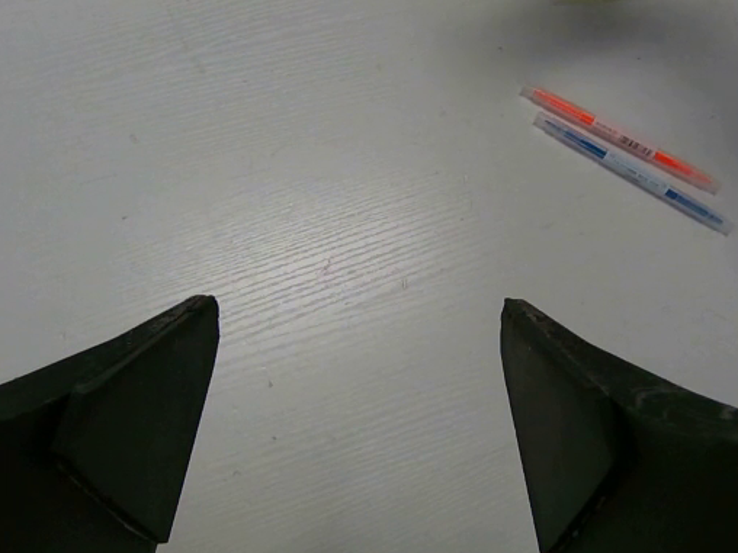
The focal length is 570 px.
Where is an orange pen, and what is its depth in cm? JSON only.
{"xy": [676, 167], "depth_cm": 39.4}
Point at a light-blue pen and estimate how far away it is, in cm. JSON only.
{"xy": [615, 161], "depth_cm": 38.9}
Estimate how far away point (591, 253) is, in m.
0.37
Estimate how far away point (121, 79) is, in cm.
36.3
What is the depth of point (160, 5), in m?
0.38
